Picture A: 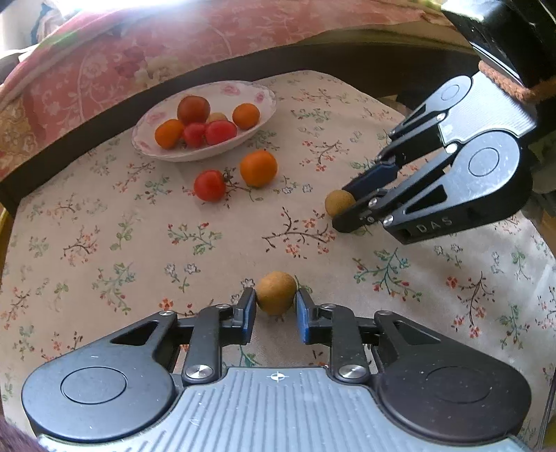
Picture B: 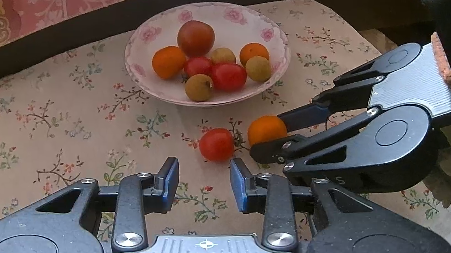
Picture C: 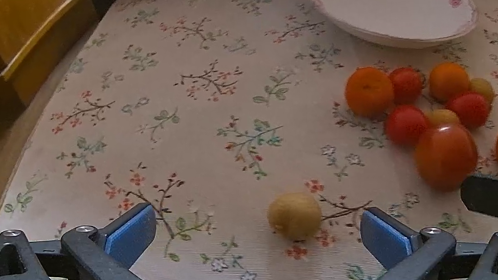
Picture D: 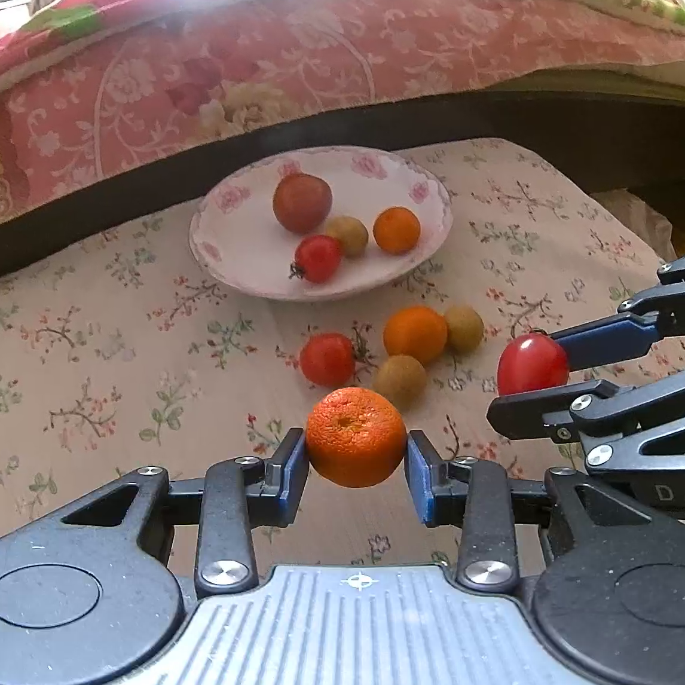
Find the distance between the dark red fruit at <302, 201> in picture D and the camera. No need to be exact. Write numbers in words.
two hundred ninety-nine millimetres
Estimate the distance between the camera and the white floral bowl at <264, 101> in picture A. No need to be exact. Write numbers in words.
two hundred ninety-eight millimetres
